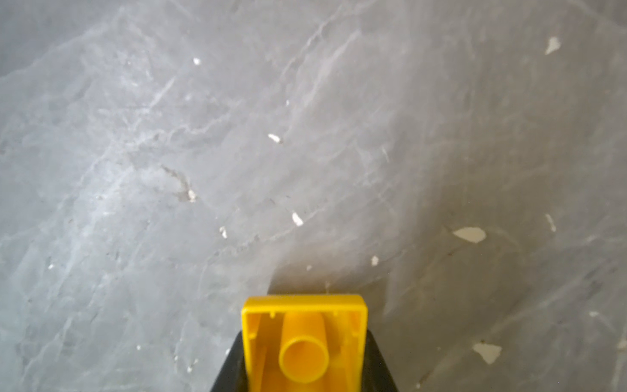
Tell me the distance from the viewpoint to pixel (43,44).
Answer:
Approximately 7.6 cm.
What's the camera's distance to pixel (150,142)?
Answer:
Estimated at 8.4 cm.
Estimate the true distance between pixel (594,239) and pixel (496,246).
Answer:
Roughly 3.6 cm in a straight line.
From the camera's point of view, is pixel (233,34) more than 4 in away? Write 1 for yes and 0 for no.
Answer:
0
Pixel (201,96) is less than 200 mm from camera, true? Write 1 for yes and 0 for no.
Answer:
1
